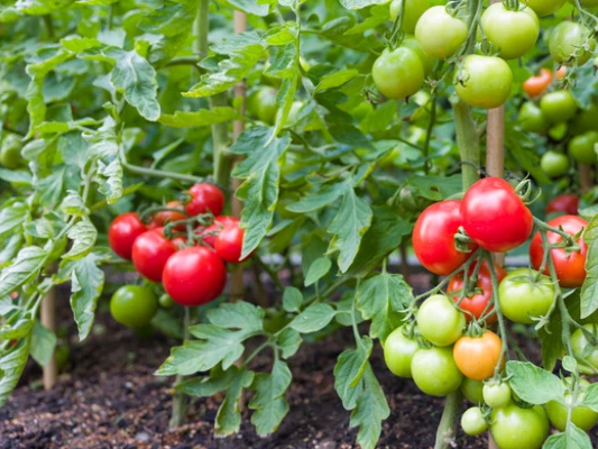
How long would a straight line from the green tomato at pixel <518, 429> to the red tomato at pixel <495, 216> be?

Around 19 centimetres

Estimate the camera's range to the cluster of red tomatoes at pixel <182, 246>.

Around 111 centimetres

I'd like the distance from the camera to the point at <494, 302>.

Around 89 centimetres

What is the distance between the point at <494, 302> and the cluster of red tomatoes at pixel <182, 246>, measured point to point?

Around 40 centimetres

